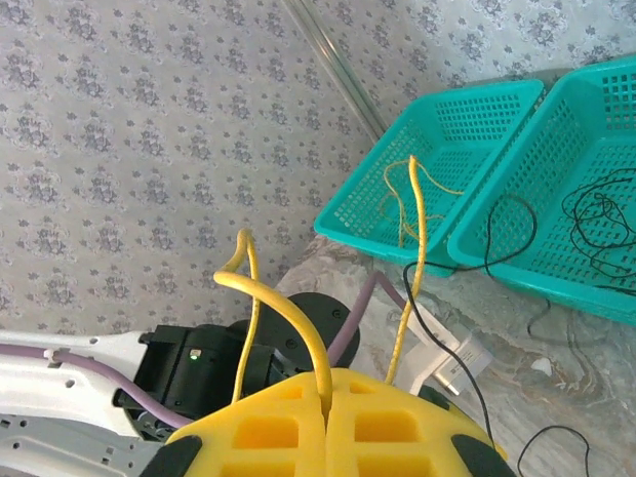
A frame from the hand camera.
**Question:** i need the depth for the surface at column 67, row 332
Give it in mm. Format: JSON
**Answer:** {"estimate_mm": 686}

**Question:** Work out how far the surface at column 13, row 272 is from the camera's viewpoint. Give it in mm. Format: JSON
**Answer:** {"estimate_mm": 631}

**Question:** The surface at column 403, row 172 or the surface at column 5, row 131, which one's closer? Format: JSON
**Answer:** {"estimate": "surface at column 5, row 131"}

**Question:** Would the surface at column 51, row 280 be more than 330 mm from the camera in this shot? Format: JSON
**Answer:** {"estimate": true}

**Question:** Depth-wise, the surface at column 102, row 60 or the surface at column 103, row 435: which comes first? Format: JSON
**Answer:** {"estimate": "surface at column 103, row 435"}

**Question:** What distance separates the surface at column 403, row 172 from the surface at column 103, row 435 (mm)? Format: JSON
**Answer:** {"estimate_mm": 621}

